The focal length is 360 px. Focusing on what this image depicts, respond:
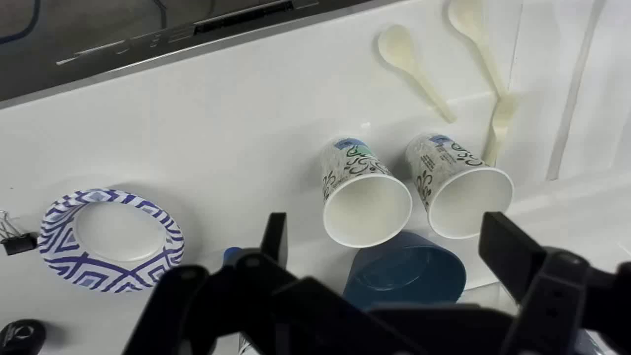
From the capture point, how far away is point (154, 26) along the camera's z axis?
3.725 feet

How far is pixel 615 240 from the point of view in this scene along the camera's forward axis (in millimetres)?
606

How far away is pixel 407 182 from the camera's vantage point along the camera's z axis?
0.482 m

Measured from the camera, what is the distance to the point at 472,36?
386mm

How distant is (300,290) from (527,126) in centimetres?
46.7

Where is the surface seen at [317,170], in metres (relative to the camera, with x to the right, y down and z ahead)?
(0.000, -0.011, 0.454)

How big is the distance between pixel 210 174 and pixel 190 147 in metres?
0.041

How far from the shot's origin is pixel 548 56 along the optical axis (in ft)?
1.358

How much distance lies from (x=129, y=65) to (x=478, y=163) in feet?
1.234

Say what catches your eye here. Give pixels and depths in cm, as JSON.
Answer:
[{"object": "blue bowl", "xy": [407, 275], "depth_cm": 57.4}, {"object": "worktop", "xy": [222, 118], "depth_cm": 39.8}, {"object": "paper bowl", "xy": [120, 231], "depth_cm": 45.2}, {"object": "paper cups", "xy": [355, 164], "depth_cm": 35.4}]

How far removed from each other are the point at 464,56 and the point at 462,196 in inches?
6.10

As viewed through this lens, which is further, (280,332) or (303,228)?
(303,228)

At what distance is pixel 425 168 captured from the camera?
395 mm

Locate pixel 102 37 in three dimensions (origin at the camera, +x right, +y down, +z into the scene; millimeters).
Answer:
(-672, -446, 1132)

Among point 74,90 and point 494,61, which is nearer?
point 74,90

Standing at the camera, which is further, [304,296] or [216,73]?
[216,73]

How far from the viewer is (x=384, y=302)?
0.570 metres

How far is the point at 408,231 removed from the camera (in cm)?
53.1
